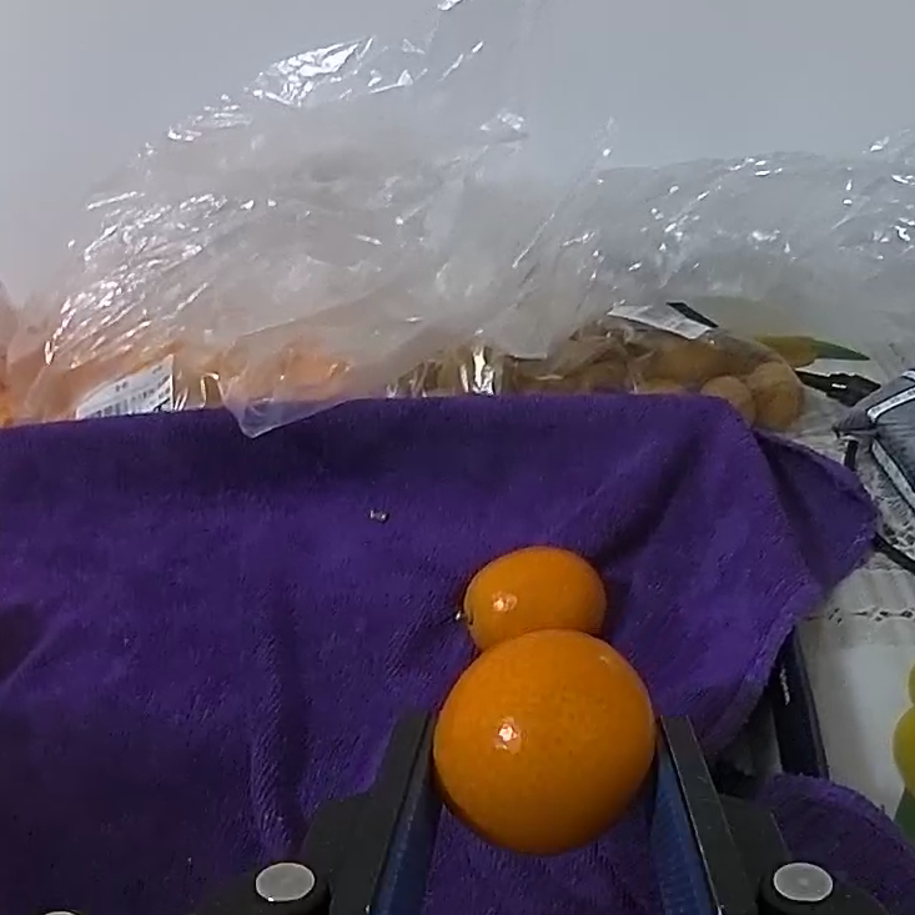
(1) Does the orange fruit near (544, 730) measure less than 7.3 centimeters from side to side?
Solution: yes
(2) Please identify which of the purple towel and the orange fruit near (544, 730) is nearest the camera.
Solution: the orange fruit
